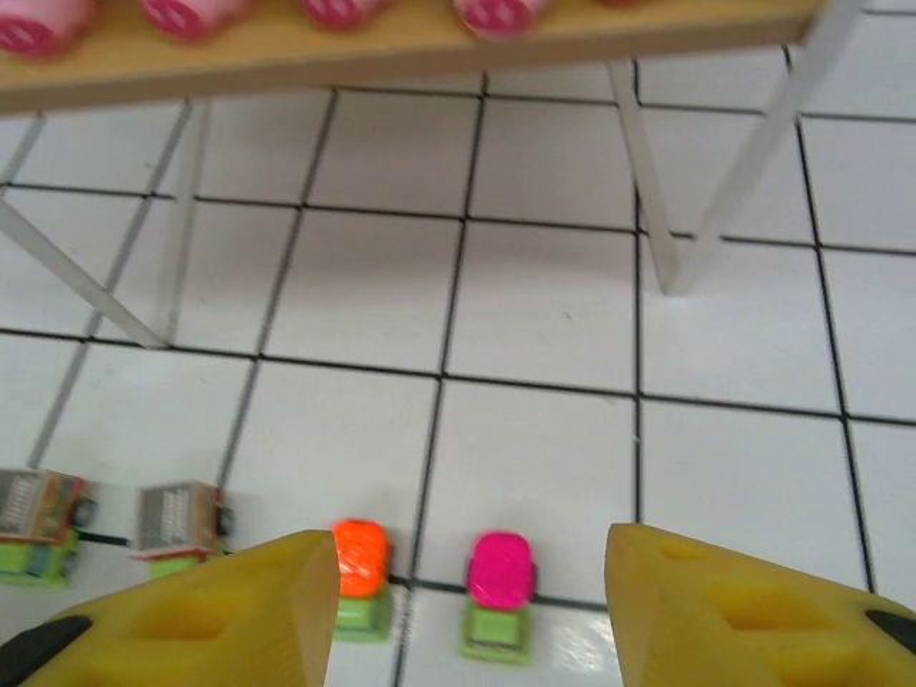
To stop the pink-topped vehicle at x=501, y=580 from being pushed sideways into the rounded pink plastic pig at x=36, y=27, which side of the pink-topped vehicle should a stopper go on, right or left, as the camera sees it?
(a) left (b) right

a

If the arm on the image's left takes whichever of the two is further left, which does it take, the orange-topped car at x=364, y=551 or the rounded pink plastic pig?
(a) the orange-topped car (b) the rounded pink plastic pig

b

